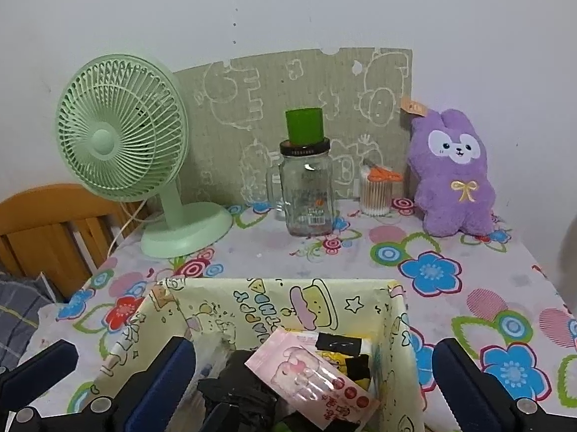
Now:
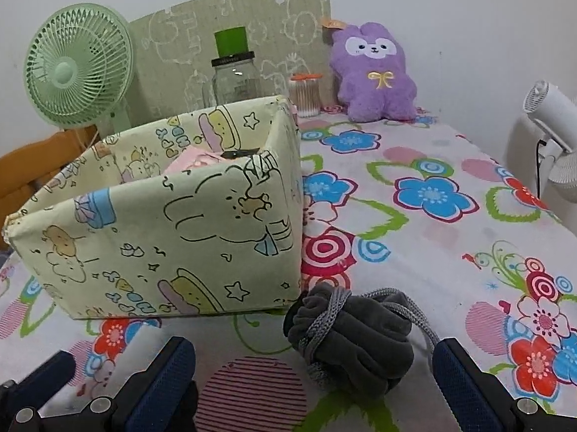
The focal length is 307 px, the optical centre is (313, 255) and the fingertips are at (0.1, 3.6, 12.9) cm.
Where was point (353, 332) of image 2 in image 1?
out of view
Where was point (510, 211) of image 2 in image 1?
[576, 391]
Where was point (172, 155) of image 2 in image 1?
[254, 324]
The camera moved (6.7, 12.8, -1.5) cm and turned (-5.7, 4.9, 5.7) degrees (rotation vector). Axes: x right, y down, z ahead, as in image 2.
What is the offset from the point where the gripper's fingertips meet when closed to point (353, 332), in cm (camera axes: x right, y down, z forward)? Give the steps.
In image 1: out of view, so can't triangulate
Depth ≈ 12.9 cm
Right of the camera = (x − centre x) × depth / focal length = (353 − 313) × 12.9 / 307 = 1.7 cm
Down from the camera = (y − centre y) × depth / focal length = (332 − 255) × 12.9 / 307 = 3.2 cm
Offset = (right, down, depth) − fingertips = (1.7, 3.2, 12.9) − (0.1, 3.6, 12.9) = (1.6, -0.4, 0.0) cm
Is that point where the fingertips would close? yes
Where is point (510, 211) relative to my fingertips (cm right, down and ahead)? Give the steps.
In image 1: (576, 391)
Lens distortion: too large to triangulate
Depth ≈ 24.1 cm
Right of the camera ≈ 18.3 cm
Down from the camera ≈ -4.2 cm
Offset = (right, down, depth) − fingertips = (18.3, -4.2, 24.1) − (0.1, 3.6, 12.9) = (18.2, -7.8, 11.2) cm
Is that point where the fingertips would close? no
